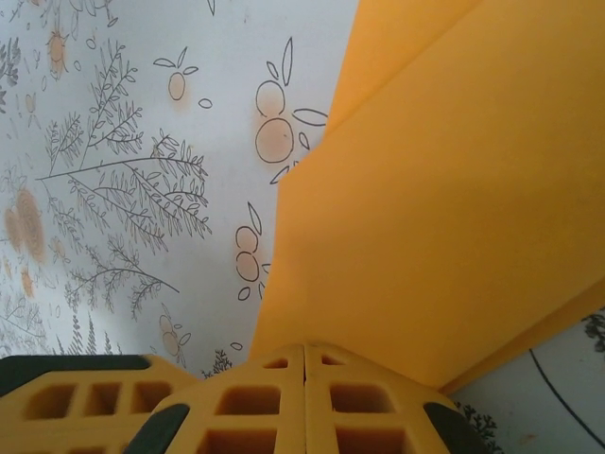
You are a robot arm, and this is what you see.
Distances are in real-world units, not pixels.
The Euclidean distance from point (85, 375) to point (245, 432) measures 6.4 centimeters.
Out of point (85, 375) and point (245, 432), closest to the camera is point (245, 432).
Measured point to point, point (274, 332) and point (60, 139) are 15.1 centimeters apart.
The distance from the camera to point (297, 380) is 7.2 centimeters.
